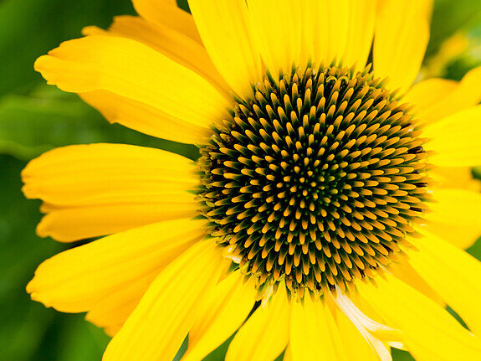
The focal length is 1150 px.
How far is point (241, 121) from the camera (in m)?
0.178
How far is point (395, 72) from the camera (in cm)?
18.4
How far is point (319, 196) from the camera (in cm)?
17.9
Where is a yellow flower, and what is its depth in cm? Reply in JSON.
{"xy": [282, 183], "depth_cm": 17.8}
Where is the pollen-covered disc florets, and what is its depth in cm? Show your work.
Position in the image: (313, 177)
Edges: (227, 248), (405, 105)
Apparent size = √((405 − 227)² + (248 − 105)²) = 228 px
True size ≈ 3.6 cm
Depth = focal length × true size ÷ apparent size = 1150 × 3.6 ÷ 228 = 18.2 cm
